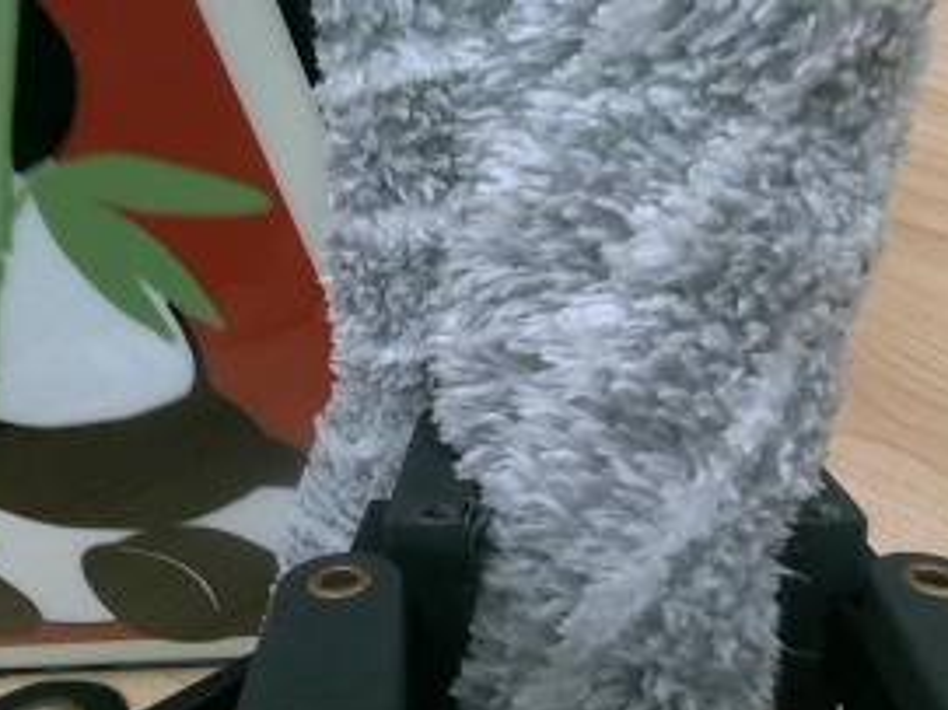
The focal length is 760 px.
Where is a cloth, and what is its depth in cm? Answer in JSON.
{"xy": [613, 316], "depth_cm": 7.3}
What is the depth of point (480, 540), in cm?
7.7
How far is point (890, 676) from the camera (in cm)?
6.5
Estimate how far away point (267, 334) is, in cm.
10.5
